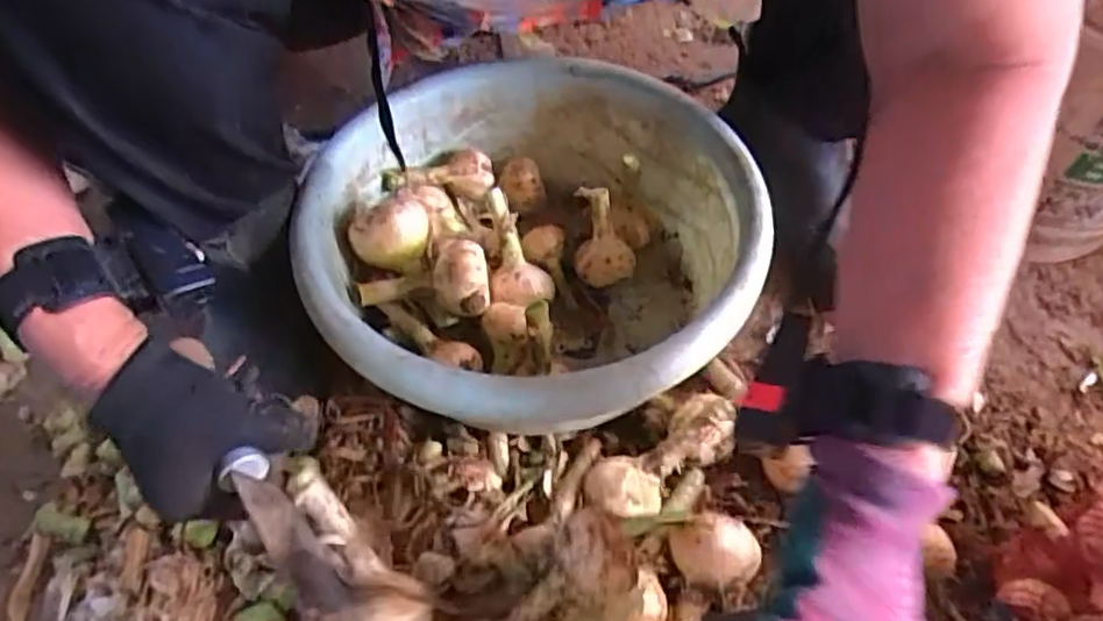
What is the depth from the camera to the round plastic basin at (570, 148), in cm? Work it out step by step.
Opposite edges: (291, 245), (773, 245)
True size parallel to the image plane ≈ 36.3 cm
Apparent size = 773 - 291 = 482 px
Focal length ≈ 740 px
Depth = focal length · true size / apparent size = 740 · 36.3 / 482 = 55.7 cm
